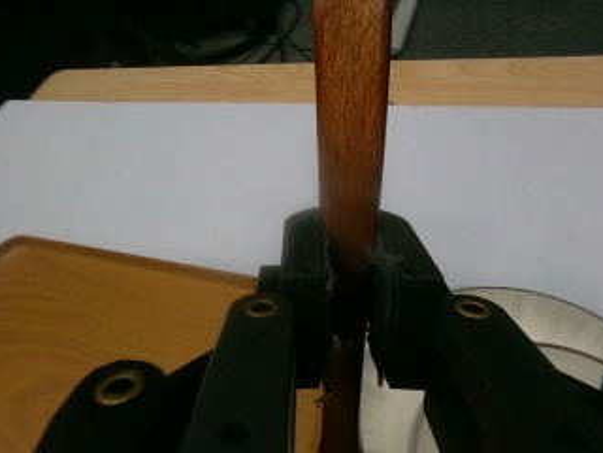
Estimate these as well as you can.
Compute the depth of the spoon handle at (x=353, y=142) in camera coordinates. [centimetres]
7.7cm, roughly.

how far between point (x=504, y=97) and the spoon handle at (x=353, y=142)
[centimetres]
It's about 40.3cm.

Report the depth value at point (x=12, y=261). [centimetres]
It's roughly 41.6cm from the lens.

